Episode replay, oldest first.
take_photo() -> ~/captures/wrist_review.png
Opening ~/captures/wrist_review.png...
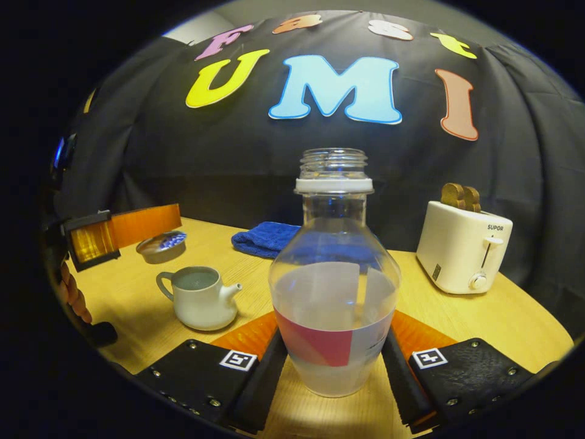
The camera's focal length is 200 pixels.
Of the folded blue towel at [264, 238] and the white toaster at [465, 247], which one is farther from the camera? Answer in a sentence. The folded blue towel is deeper.
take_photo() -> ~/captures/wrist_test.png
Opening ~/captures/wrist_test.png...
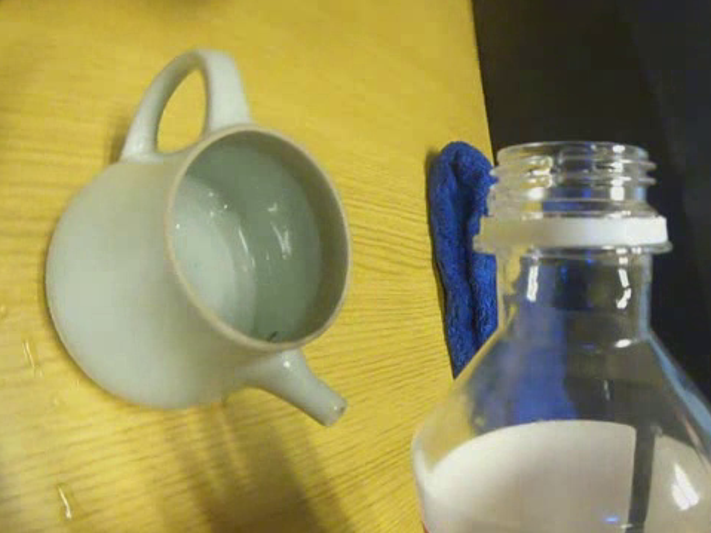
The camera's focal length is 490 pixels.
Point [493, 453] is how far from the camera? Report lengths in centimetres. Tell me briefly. Roughly 7.2 centimeters from the viewpoint.
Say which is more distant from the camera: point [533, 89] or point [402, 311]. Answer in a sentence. That would be point [533, 89].
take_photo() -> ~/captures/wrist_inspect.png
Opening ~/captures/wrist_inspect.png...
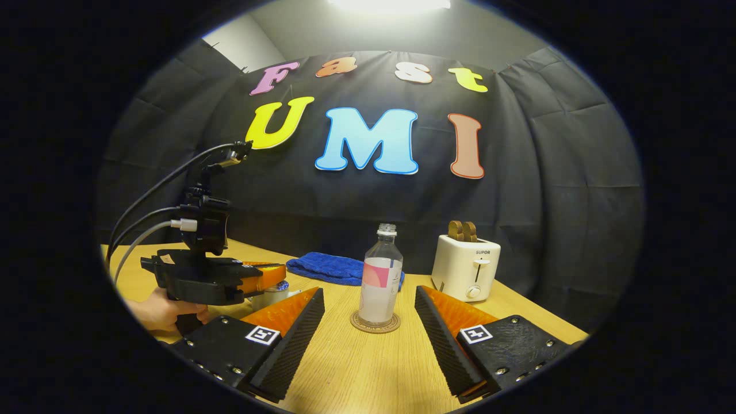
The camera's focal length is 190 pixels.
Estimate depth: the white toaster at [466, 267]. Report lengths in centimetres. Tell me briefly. Somewhere near 32.1 centimeters.
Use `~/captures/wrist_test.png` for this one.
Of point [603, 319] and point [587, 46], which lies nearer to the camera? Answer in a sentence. Point [603, 319] is nearer.
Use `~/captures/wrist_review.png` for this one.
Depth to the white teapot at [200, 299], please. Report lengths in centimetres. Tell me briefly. About 17.8 centimeters from the camera.
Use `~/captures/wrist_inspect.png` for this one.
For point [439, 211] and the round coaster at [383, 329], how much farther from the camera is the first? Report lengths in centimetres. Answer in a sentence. The gap is 31.2 centimeters.
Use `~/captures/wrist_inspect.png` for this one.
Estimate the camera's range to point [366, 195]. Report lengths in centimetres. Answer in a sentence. I'd estimate 56.4 centimeters.
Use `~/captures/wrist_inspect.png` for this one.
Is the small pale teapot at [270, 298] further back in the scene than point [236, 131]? No.
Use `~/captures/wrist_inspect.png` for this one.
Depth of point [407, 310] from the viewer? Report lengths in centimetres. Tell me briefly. About 31.5 centimeters from the camera.
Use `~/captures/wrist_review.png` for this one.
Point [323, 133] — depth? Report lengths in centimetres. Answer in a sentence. Point [323, 133] sits about 42.0 centimeters away.
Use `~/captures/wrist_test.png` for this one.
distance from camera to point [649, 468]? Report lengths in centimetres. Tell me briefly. Around 5.7 centimeters.
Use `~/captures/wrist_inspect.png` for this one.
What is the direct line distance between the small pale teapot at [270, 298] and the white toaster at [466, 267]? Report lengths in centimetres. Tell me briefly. Estimated: 36.8 centimeters.
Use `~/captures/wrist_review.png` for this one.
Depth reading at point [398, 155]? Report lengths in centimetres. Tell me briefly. Depth: 38.0 centimeters.
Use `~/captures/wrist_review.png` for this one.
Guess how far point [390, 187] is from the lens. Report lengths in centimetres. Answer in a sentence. Point [390, 187] sits about 40.5 centimeters away.
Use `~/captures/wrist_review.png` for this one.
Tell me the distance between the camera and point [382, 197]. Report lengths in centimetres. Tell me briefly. 41.7 centimeters, roughly.
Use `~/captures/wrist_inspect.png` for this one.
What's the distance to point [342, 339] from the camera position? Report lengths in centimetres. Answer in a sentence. I'd say 20.5 centimeters.
